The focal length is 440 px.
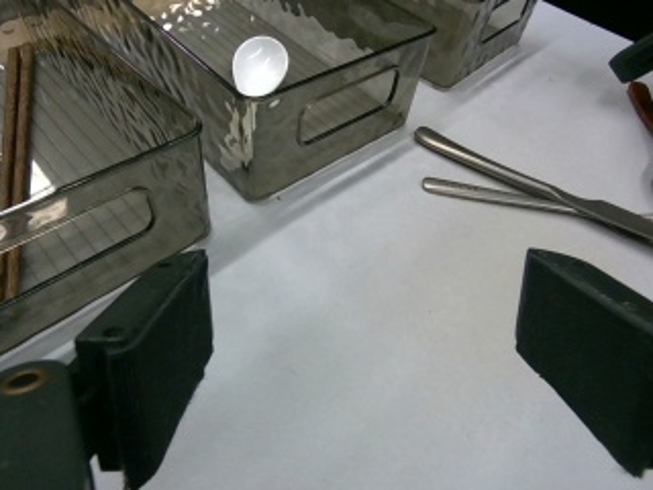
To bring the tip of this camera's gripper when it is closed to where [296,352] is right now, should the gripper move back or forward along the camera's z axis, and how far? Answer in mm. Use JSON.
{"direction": "forward", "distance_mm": 109}

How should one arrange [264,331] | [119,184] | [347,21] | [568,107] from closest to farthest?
[119,184], [264,331], [347,21], [568,107]

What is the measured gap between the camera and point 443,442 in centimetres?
20.3

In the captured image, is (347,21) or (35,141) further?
(347,21)

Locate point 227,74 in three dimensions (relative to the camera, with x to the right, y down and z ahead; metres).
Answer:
(-0.080, -0.138, 0.360)

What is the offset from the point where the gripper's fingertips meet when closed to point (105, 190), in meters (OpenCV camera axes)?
(-0.103, -0.030, 0.071)

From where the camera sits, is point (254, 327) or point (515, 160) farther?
point (515, 160)

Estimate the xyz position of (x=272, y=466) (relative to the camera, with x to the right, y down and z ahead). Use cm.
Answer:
(-2.3, 9.5, 18.9)

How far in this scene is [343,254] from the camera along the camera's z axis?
0.863ft

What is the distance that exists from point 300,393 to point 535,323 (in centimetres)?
14.0

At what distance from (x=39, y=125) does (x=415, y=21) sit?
0.26 m

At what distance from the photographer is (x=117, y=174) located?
184 millimetres

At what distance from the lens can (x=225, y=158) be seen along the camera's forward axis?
27.1 centimetres

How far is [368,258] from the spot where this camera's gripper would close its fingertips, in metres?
0.15

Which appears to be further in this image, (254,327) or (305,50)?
(305,50)

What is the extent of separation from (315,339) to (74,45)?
0.24 metres

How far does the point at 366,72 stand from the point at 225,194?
0.11 m

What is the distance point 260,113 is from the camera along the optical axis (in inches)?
8.88

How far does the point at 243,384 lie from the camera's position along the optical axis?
21.0 centimetres

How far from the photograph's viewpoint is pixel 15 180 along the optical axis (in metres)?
0.26

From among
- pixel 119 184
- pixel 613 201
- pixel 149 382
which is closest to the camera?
pixel 149 382

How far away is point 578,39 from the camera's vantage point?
1.560 ft

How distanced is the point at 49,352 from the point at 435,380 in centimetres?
18.6

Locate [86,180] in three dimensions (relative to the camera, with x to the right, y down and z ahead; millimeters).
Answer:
(-95, -25, 175)

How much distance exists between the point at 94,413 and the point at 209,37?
39.4cm

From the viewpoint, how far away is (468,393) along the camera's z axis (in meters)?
0.22

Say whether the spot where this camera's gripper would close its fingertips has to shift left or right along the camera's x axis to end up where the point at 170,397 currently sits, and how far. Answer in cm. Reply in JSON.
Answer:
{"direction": "left", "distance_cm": 3.8}
